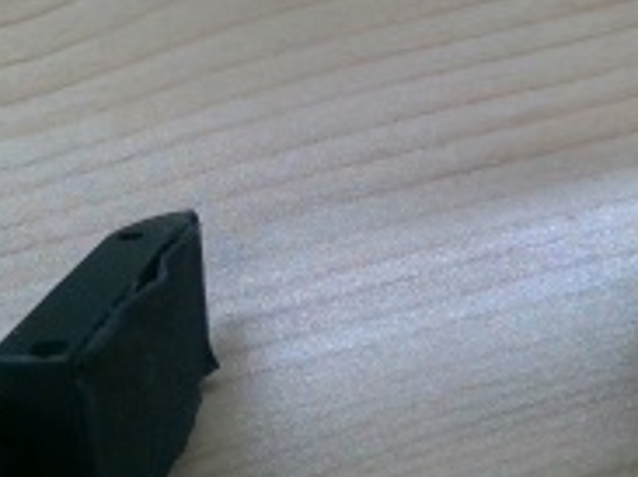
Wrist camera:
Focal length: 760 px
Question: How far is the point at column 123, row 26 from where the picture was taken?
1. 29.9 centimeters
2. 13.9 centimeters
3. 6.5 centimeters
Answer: 2

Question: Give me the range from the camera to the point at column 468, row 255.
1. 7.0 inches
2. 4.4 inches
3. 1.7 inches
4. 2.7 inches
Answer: 2

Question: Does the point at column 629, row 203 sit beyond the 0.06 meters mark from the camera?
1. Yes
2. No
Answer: 1

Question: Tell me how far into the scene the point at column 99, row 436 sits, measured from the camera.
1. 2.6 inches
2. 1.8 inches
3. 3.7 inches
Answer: 1

